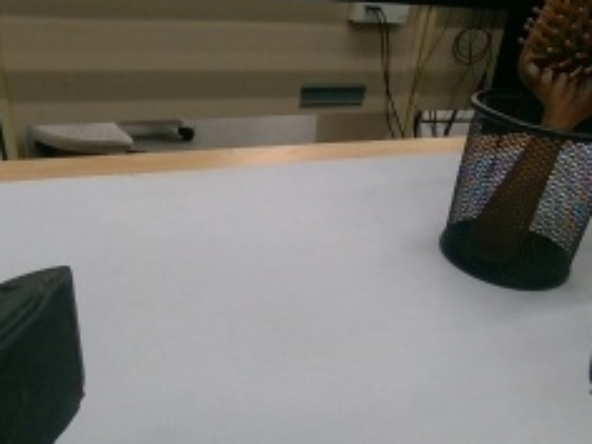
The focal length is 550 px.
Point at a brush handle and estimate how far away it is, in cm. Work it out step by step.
Position in the image: (502, 222)
Edge pixels: (486, 258), (545, 139)
Size in pixels = √((545 − 486)² + (258 − 139)²) = 133 px
Physical size ≈ 7.7 cm
Depth = focal length × physical size / size in pixels = 550 × 7.7 / 133 = 31.8 cm
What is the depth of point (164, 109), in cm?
147.1
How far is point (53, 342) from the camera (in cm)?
8.3
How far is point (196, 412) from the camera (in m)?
0.22
